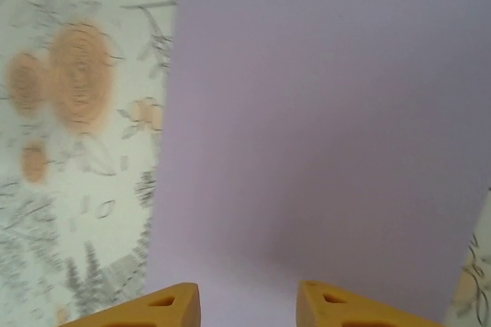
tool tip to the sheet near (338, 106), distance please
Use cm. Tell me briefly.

Around 5.7 centimeters to the sheet near (338, 106).

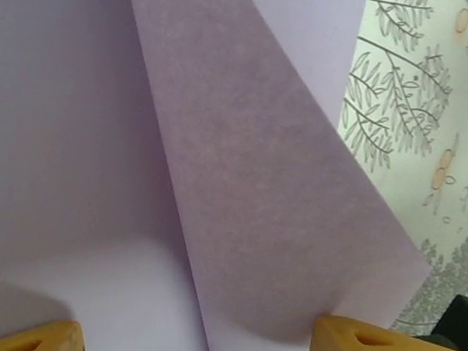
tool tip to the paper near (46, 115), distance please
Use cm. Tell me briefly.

Around 5.2 centimeters to the paper near (46, 115).

